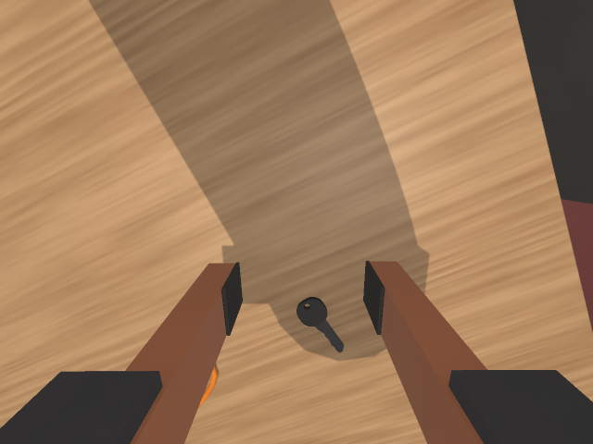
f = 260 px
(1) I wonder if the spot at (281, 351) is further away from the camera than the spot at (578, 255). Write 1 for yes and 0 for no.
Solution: 0
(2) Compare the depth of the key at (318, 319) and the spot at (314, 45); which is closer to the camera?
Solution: The spot at (314, 45).
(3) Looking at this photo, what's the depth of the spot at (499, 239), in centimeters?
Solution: 15.3 cm.
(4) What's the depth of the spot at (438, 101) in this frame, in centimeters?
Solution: 13.6 cm.
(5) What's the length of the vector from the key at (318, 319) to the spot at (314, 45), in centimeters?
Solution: 15.8 cm.
